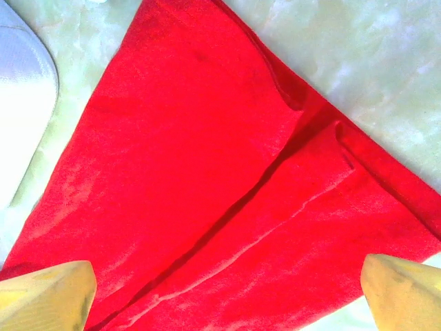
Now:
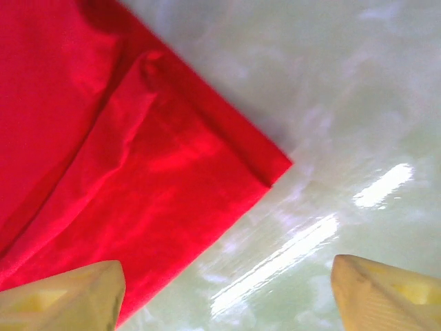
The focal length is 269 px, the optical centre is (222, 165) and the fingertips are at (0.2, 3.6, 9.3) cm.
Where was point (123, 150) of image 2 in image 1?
[302, 207]
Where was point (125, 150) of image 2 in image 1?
[303, 207]
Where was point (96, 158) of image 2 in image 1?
[271, 211]
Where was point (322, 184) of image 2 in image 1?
out of view
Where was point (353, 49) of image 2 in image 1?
out of view
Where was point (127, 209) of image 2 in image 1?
[286, 252]
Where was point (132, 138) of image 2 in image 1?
[313, 199]
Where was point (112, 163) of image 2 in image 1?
[285, 215]
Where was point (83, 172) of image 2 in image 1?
[256, 221]
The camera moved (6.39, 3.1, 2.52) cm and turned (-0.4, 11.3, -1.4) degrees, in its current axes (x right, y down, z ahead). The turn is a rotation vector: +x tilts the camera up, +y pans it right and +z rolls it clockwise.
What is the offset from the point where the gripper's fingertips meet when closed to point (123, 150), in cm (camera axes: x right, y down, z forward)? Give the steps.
Same point in image 1: (302, 207)
Lens distortion: small
Corrected for the turn = (302, 207) rotated by (0.4, -11.3, 1.4) degrees = (246, 205)
Disparity in x = 246 − 123 = 123 px
Pixels from centre = 246 − 222 = 24 px
Depth = (focal length × move right − pixels from centre × move ahead) ÷ disparity = (269 × 6.39 − 24 × 2.52) ÷ 123 = (1718.91 − 60.48) ÷ 123 = 1658.43 ÷ 123 = 13.5 cm
Right of the camera = (x − centre x) × depth ÷ focal length = (123 − 222) × 13.5 ÷ 269 = -5.0 cm
Down from the camera = (y − centre y) × depth ÷ focal length = (150 − 165) × 13.5 ÷ 269 = -0.8 cm
Offset = (right, down, depth) − fingertips = (-5.0, -0.8, 13.5) − (0.2, 3.6, 9.3) = (-5.2, -4.4, 4.2) cm
Between the fingers? no
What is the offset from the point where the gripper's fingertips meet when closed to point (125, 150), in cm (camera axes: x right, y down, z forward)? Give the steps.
Same point in image 1: (303, 207)
Lens distortion: small
Corrected for the turn = (303, 207) rotated by (0.4, -11.3, 1.4) degrees = (247, 205)
Disparity in x = 247 − 125 = 122 px
Pixels from centre = 247 − 222 = 25 px
Depth = (focal length × move right − pixels from centre × move ahead) ÷ disparity = (269 × 6.39 − 25 × 2.52) ÷ 122 = (1718.91 − 63) ÷ 122 = 1655.91 ÷ 122 = 13.6 cm
Right of the camera = (x − centre x) × depth ÷ focal length = (125 − 222) × 13.6 ÷ 269 = -4.9 cm
Down from the camera = (y − centre y) × depth ÷ focal length = (150 − 165) × 13.6 ÷ 269 = -0.8 cm
Offset = (right, down, depth) − fingertips = (-4.9, -0.8, 13.6) − (0.2, 3.6, 9.3) = (-5.1, -4.4, 4.3) cm
Between the fingers? no
